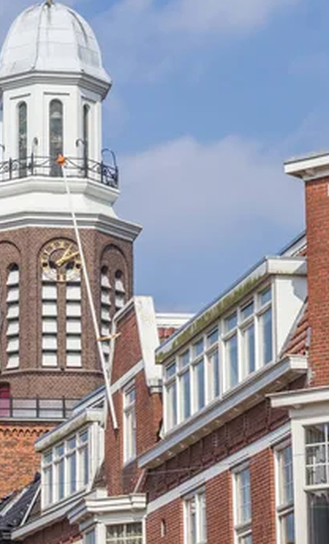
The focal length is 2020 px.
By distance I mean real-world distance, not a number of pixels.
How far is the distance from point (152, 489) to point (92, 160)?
37.5 meters

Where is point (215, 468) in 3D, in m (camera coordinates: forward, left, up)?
(34.66, -0.88, -3.38)

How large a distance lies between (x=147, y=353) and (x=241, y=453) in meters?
6.30

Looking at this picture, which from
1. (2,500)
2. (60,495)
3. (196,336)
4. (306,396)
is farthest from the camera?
(2,500)

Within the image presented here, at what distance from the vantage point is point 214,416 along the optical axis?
34.4m

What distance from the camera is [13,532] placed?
50.2 meters

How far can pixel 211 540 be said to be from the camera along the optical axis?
3479cm

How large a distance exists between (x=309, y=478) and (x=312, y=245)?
349cm

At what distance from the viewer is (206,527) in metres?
35.2

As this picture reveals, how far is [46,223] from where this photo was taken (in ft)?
241

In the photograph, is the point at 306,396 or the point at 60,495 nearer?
the point at 306,396

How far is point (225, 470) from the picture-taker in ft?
112

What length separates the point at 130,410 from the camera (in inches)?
1630

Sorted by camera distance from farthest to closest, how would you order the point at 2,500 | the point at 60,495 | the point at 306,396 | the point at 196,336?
1. the point at 2,500
2. the point at 60,495
3. the point at 196,336
4. the point at 306,396

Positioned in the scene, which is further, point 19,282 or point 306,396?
point 19,282

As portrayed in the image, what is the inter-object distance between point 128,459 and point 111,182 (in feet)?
116

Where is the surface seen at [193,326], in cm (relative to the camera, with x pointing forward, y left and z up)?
(3644, -53, -98)

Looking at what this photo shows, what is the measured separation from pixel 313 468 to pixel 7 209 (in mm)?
46661

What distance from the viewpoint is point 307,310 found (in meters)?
30.4

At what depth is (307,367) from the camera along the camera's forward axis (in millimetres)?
29738

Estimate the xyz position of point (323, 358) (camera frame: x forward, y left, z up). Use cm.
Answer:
(2945, -232, -126)

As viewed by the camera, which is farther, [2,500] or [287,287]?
[2,500]

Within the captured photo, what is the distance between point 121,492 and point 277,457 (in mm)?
10180
